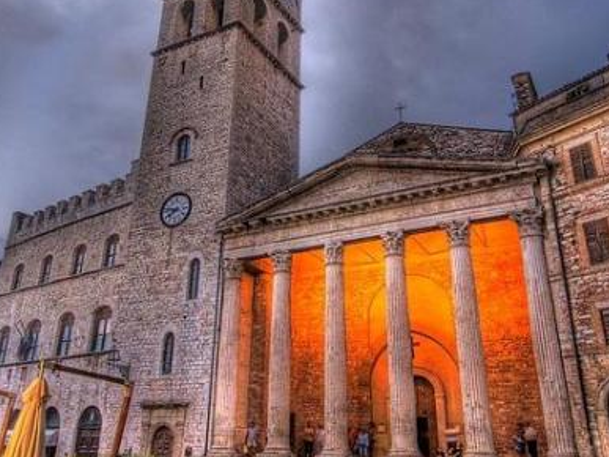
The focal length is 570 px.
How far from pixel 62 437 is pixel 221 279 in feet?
30.9

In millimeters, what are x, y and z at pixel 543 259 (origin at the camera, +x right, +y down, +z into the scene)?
(6777, 829, 17289)

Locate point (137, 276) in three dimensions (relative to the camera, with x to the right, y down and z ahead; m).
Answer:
(-6.84, 1.93, 22.81)

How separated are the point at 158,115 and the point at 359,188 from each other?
420 inches

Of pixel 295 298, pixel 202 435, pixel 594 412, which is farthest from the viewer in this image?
pixel 295 298

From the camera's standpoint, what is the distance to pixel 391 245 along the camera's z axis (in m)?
19.0

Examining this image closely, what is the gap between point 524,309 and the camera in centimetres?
2058

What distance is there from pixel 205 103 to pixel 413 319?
1248cm

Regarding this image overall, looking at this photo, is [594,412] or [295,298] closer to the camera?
[594,412]

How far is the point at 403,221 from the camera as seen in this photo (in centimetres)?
1914

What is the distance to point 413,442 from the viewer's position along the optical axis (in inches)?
662

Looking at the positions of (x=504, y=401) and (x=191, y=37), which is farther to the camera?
(x=191, y=37)

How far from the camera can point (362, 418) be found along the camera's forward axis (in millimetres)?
21804

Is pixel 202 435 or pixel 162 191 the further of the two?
pixel 162 191

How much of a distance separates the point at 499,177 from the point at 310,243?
21.4 ft

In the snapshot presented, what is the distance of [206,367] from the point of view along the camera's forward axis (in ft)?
66.5

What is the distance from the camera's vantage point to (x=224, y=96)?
2401 centimetres

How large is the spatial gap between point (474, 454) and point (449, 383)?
6.55 m

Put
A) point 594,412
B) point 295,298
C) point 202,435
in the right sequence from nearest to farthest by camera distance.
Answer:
point 594,412, point 202,435, point 295,298

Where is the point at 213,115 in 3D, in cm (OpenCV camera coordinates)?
(-396, -484, 2392)

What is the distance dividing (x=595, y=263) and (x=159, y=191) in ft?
52.9

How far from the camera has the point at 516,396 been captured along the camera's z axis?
19776 millimetres

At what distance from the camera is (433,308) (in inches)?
908
